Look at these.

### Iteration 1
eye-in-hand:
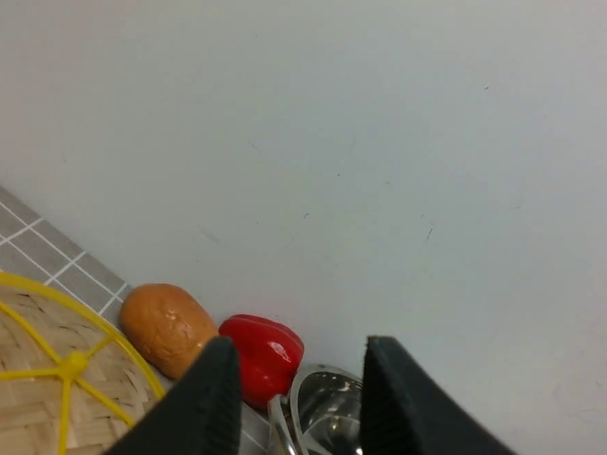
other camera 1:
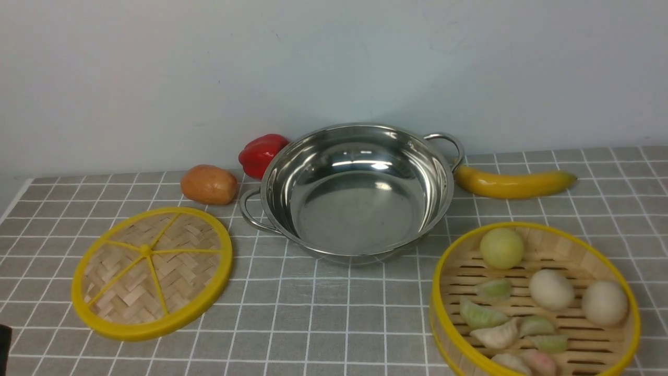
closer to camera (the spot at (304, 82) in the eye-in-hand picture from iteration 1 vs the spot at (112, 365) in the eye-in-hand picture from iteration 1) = The spot at (112, 365) in the eye-in-hand picture from iteration 1

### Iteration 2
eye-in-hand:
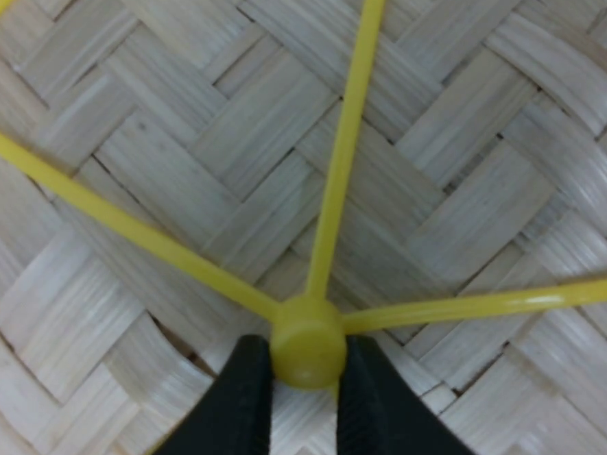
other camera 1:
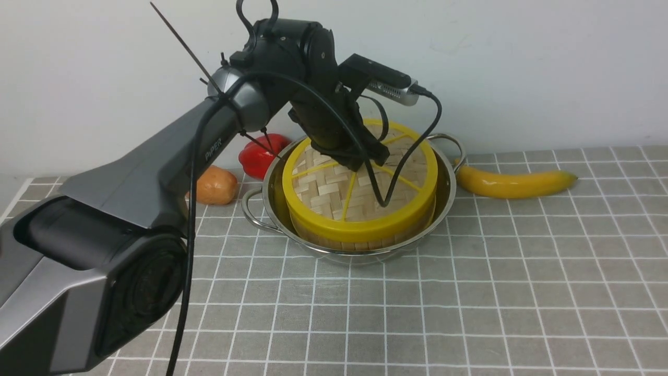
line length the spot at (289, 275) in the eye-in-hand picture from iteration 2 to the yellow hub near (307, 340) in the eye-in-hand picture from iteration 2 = 0.020m
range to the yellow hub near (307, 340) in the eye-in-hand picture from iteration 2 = 0.103m
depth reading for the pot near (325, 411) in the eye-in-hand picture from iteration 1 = 0.554m
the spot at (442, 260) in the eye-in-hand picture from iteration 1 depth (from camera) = 0.575m
